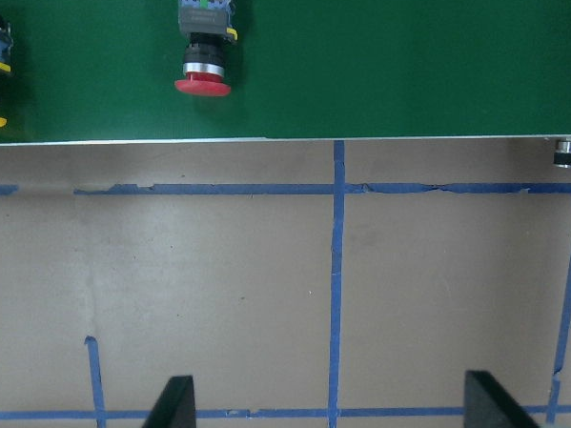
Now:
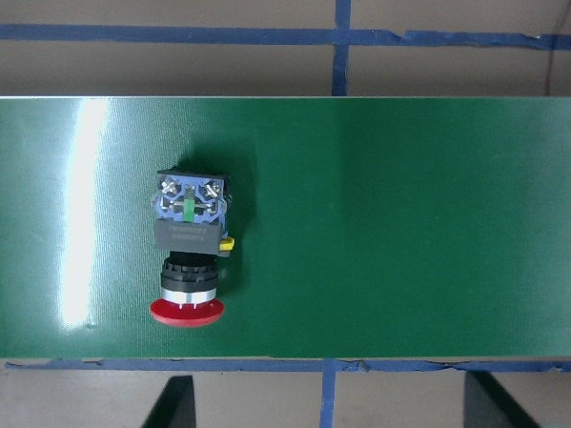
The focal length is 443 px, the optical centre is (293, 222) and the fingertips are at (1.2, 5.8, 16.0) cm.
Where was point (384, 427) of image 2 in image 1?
[385, 244]
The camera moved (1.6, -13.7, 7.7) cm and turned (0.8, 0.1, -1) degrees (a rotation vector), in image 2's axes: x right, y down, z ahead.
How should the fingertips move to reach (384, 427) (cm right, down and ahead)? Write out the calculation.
In image 1: (385, 244)
Lens distortion: small
Corrected for the turn = (385, 244) rotated by (-0.8, -0.1, 1) degrees = (384, 252)
Parallax in y = 252 - 427 = -175 px
Pixels from centre = 252 - 222 = 30 px
Depth = (focal length · move down - pixels from centre · move ahead) / parallax = (443 · (-13.7) - 30 · 7.7) / (-175) = (-6069.1 - 231) / (-175) = -6300.1 / (-175) = 36.0 cm
Right of the camera = (x - centre x) · depth / focal length = (384 - 293) · 36.0 / 443 = 7.4 cm
Down from the camera = (y - centre y) · depth / focal length = (427 - 222) · 36.0 / 443 = 16.7 cm
Offset = (right, down, depth) - fingertips = (7.4, 16.7, 36.0) - (1.2, 5.8, 16.0) = (6.2, 10.9, 20.0) cm
Is that point where the fingertips would close? no
